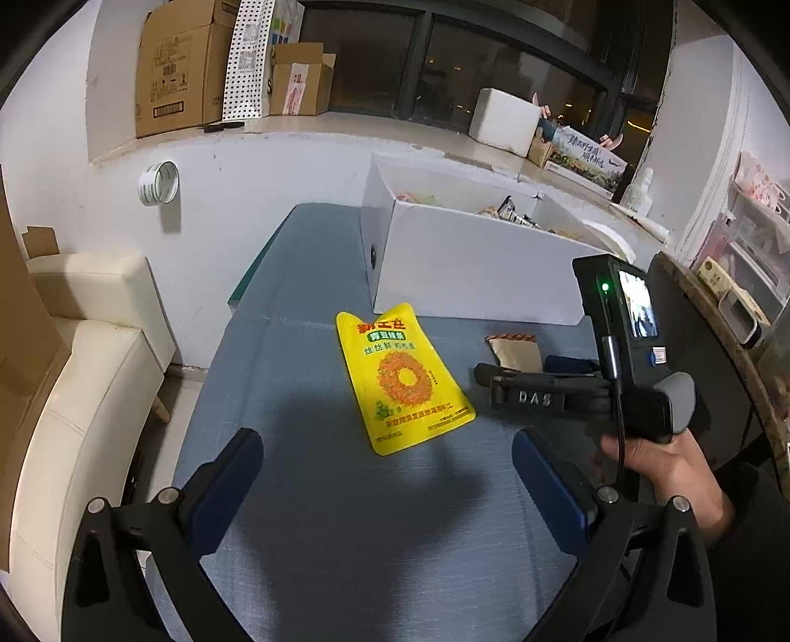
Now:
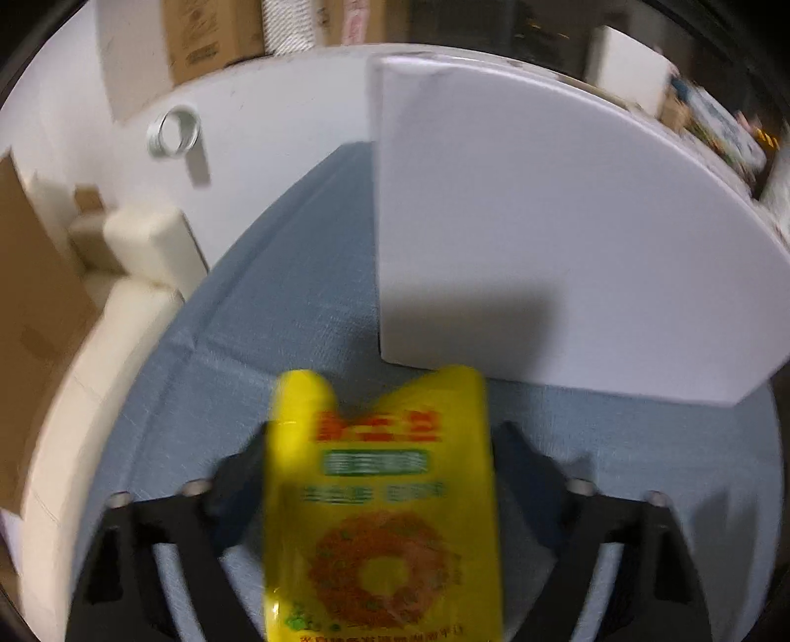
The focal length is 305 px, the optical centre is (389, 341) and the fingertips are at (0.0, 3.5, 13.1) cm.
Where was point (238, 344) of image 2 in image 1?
[298, 314]
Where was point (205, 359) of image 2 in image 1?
[281, 322]
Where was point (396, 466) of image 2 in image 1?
[395, 336]
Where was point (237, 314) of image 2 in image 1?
[290, 302]
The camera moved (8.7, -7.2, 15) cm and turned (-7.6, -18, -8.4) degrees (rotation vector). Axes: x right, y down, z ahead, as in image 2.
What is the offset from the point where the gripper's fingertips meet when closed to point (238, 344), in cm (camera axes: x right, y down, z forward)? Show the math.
Match in image 1: (298, 314)
Lens distortion: small
With the camera's turn undone = (298, 314) rotated by (7.6, 18, 8.4) degrees = (403, 268)
Disparity in x = 403 − 238 = 165 px
Pixels from centre = 403 − 389 = 14 px
Depth = (focal length × move right − pixels from centre × move ahead) ÷ disparity = (305 × 8.7 − 14 × 15) ÷ 165 = (2653.5 − 210) ÷ 165 = 2443.5 ÷ 165 = 14.8 cm
Right of the camera ≈ -8.0 cm
Down from the camera ≈ 0.2 cm
Offset = (right, down, depth) − fingertips = (-8.0, 0.2, 14.8) − (0.0, 3.5, 13.1) = (-8.0, -3.3, 1.7) cm
Between the fingers? no
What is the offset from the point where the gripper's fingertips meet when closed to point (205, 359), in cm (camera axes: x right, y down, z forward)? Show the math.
Match in image 1: (281, 322)
Lens distortion: too large to triangulate
Estimated depth ≈ 13.7 cm
Right of the camera ≈ -9.5 cm
Down from the camera ≈ 0.9 cm
Offset = (right, down, depth) − fingertips = (-9.5, 0.9, 13.7) − (0.0, 3.5, 13.1) = (-9.5, -2.6, 0.6) cm
Between the fingers? no
